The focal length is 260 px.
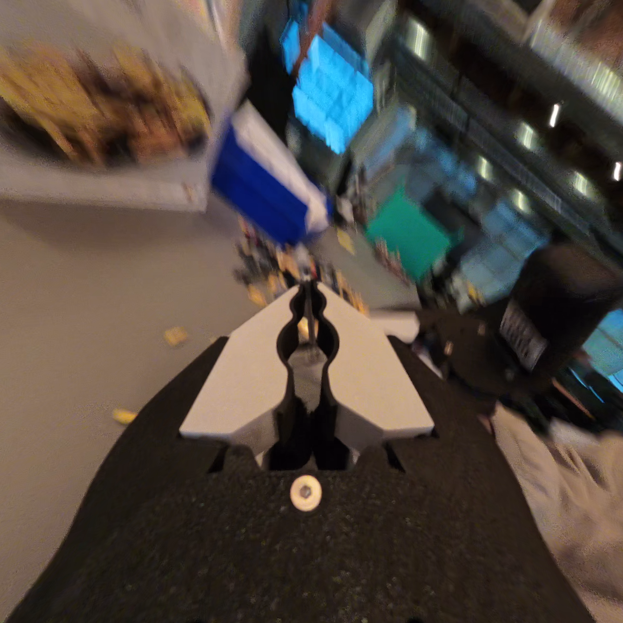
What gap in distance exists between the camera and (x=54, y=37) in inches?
7.22

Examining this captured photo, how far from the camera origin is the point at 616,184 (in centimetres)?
367.7

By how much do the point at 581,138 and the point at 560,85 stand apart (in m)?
1.610

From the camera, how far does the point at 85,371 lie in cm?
16.1

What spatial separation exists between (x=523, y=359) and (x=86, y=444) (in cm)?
27.1

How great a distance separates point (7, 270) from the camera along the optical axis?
17.2 centimetres

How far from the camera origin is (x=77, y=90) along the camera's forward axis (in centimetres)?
21.1

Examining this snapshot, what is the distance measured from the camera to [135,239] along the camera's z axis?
266 mm

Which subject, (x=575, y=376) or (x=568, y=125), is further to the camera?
(x=568, y=125)

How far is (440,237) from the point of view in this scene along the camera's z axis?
127.6cm

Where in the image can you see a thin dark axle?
(311, 320)

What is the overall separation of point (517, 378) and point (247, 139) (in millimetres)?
656

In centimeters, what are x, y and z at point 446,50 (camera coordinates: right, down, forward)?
(199.9, -387.0, 387.5)

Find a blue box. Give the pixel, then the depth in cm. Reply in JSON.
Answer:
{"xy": [266, 189], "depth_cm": 46.9}

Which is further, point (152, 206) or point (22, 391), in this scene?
point (152, 206)

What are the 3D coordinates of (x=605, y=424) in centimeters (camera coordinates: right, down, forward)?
(302.1, 116.0, 268.2)

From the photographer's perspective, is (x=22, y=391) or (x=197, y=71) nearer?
(x=22, y=391)

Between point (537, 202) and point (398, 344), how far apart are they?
637.1 cm

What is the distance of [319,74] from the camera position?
14.733ft
